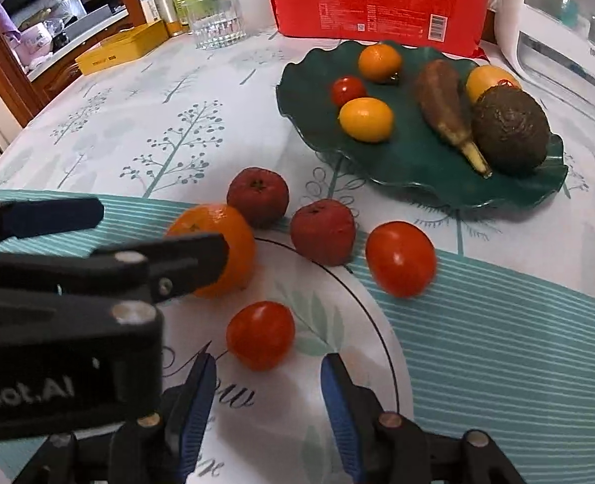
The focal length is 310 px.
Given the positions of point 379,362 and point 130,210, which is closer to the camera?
point 379,362

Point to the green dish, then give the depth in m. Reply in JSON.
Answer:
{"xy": [417, 162], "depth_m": 0.189}

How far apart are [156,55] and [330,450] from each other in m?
0.556

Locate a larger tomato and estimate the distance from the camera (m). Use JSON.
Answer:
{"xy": [401, 258], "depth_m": 0.127}

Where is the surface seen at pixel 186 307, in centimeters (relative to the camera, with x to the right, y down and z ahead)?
(-5.7, 3.3, 14.8)

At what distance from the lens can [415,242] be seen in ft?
0.424

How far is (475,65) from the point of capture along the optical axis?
244mm

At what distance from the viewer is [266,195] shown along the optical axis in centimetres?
15.3

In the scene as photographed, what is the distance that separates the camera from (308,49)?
326 millimetres

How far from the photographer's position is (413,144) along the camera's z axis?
19.9cm

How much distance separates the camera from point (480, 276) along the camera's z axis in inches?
5.72

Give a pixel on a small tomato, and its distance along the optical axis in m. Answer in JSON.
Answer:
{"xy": [260, 335], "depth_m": 0.116}

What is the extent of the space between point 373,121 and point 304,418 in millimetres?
172

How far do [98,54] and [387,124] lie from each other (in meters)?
0.570

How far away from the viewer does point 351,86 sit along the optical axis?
212 mm

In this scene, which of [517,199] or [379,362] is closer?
[379,362]

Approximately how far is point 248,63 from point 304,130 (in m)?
0.201

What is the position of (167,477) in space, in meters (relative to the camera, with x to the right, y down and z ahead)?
(-0.031, 0.056, 0.052)

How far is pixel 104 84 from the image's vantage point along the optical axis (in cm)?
37.4

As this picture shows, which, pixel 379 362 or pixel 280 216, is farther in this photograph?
pixel 280 216
